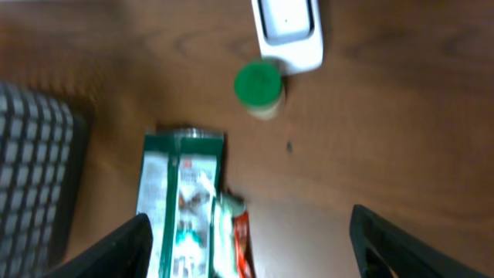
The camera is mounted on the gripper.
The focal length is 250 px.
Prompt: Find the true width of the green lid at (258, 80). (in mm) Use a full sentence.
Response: Width-wise, the green lid at (258, 80) comes in at 64 millimetres.

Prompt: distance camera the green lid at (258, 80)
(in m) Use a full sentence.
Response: Relative to the camera, the green lid at (258, 80) sits at a depth of 0.336 metres.

